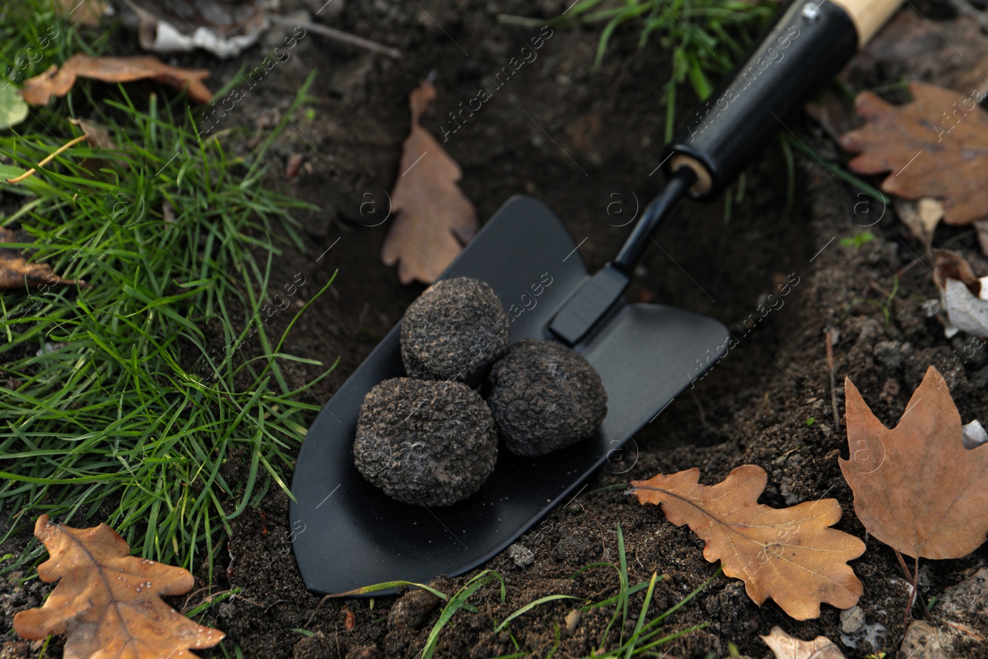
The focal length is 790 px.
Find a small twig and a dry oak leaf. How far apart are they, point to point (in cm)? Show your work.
Small twig: at (338, 36), depth: about 31.3 cm
Dry oak leaf: at (763, 538), depth: about 20.7 cm
Gap in the image plane: about 21.6 cm
Depth gap = 31.3 - 20.7 = 10.6 cm
Distance = sqrt(gap in the image plane^2 + depth gap^2) = sqrt(21.6^2 + 10.6^2) = 24.1 cm
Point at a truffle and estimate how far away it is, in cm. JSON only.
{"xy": [425, 441], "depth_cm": 21.5}
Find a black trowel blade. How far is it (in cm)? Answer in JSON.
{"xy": [517, 484], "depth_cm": 23.4}
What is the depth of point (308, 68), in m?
0.31
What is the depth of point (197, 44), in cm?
29.8
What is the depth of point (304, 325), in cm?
25.9
